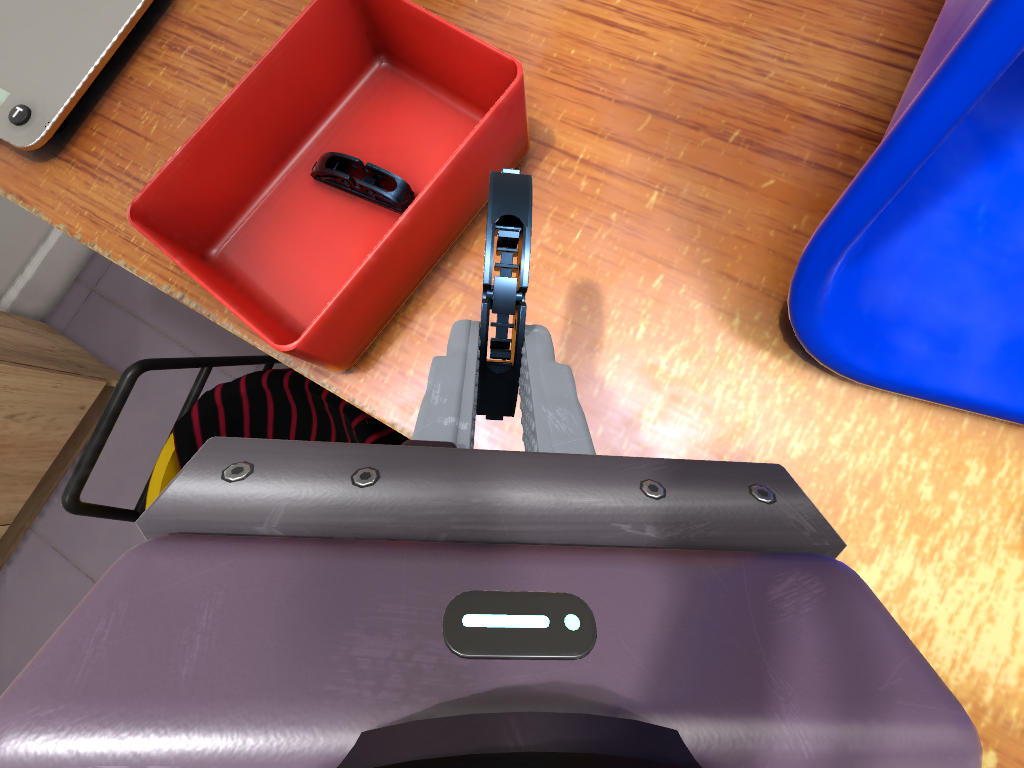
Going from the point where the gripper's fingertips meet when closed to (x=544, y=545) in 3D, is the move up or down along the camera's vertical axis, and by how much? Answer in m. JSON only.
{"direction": "down", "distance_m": 0.041}

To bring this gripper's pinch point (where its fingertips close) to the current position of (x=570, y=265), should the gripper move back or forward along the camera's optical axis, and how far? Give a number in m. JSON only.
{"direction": "forward", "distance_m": 0.105}

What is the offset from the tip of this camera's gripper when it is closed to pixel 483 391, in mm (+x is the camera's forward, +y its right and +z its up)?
(-6, -6, -18)

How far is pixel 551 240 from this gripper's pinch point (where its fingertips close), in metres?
0.140

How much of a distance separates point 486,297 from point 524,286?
0.014 m

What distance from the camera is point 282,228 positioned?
11.68 inches

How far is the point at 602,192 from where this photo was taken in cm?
27.5

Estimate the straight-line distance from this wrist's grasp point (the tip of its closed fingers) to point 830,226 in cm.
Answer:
14.4

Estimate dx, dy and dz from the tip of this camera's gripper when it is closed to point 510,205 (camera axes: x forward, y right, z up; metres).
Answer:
(-0.016, 0.004, 0.048)

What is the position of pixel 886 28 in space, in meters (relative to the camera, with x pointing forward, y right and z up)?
(0.272, 0.249, 0.236)

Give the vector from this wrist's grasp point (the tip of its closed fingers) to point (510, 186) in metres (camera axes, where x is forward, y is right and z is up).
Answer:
(-0.012, 0.004, 0.057)

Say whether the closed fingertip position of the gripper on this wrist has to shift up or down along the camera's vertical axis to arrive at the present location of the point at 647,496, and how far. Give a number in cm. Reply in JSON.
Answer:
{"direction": "down", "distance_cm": 3.5}

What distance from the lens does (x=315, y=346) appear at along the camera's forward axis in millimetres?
226

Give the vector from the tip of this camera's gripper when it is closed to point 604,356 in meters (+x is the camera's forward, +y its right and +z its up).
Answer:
(0.092, 0.062, 0.001)

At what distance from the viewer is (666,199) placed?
269 millimetres

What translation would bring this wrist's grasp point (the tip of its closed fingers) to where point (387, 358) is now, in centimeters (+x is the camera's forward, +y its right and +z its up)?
(10.9, -7.8, 0.1)

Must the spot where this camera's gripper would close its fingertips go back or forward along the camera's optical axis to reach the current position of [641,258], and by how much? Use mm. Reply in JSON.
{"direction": "forward", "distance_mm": 100}

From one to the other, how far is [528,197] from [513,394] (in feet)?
0.238

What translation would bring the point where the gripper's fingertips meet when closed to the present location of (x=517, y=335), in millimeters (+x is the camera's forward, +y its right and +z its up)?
(-15, 7, 2)
